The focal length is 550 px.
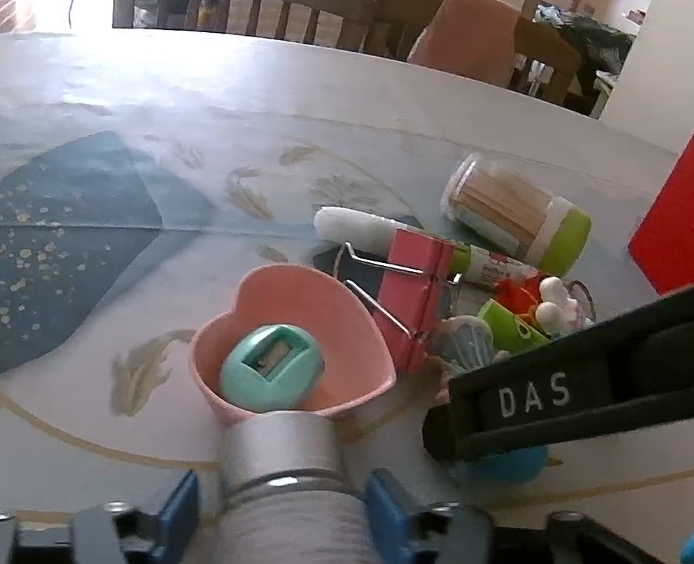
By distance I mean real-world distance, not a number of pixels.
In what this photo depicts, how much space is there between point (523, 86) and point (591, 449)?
0.973m

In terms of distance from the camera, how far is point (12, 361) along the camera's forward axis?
0.554 feet

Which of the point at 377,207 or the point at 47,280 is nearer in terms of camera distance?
the point at 47,280

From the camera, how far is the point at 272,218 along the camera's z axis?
270 mm

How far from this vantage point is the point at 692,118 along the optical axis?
0.878 m

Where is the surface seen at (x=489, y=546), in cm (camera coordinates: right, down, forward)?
(2.5, 4.4, 8.4)

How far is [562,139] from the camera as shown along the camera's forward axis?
0.497 metres

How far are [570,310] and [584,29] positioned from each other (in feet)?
11.316

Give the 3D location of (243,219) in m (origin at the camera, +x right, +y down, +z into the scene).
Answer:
(-0.050, -0.031, 0.263)

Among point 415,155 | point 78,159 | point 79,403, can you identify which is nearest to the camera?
point 79,403

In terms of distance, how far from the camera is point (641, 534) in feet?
0.598

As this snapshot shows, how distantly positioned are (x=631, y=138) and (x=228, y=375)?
62.9cm

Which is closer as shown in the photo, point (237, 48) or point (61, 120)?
point (61, 120)

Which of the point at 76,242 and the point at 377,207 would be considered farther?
the point at 377,207

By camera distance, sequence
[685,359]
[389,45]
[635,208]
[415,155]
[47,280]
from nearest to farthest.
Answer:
1. [685,359]
2. [47,280]
3. [415,155]
4. [635,208]
5. [389,45]

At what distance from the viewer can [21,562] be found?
69mm

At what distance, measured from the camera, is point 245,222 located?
0.858 feet

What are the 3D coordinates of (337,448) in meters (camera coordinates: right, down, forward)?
(-0.002, 0.042, 0.134)

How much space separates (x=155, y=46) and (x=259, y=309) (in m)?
0.342

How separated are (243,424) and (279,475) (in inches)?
0.77

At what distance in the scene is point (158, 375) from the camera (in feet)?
0.599

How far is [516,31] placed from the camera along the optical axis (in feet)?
3.079

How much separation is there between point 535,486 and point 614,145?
0.488 metres
